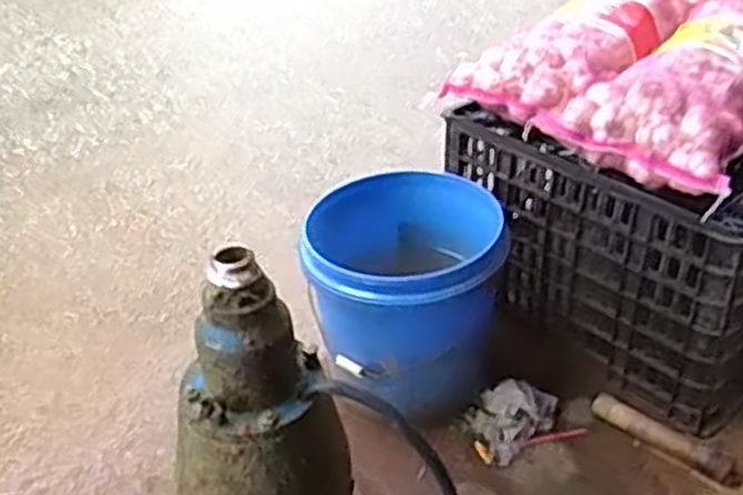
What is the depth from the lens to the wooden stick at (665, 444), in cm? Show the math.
Edges: (593, 400), (736, 476)
Actual span parallel to the image plane ~ 20.8 cm
Apparent span = sqrt((736 - 593)**2 + (476 - 400)**2) = 162 px
Focal length ~ 810 px
Distance = focal length * actual span / apparent span = 810 * 20.8 / 162 = 104.0 cm
